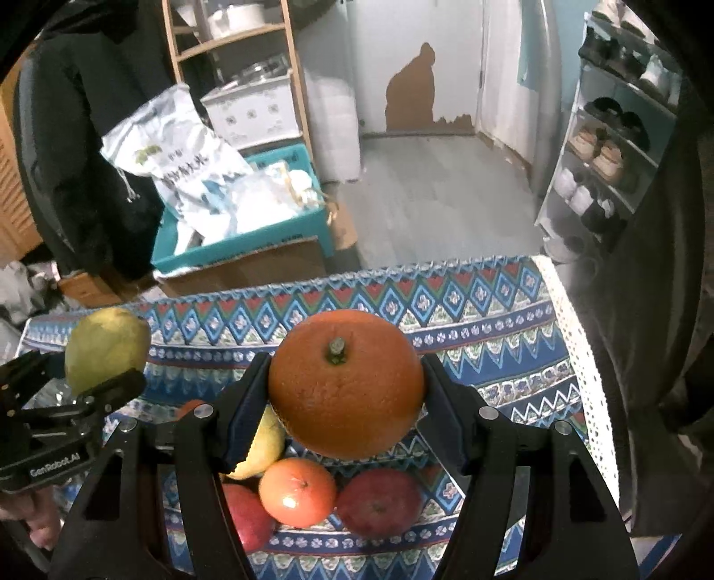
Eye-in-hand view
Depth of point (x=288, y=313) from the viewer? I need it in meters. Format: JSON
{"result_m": 0.307}

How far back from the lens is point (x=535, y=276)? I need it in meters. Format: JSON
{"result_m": 0.284}

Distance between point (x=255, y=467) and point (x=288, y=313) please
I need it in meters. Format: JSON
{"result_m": 0.172}

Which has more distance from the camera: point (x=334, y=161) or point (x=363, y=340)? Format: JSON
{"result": "point (x=334, y=161)"}

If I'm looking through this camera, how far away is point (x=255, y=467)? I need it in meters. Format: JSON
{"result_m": 0.189}

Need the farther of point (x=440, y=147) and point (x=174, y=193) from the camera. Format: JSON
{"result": "point (x=440, y=147)"}

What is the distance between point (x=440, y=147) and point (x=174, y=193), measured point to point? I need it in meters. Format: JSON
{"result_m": 1.316}

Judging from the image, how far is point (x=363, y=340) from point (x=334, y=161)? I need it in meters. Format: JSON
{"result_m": 1.075}

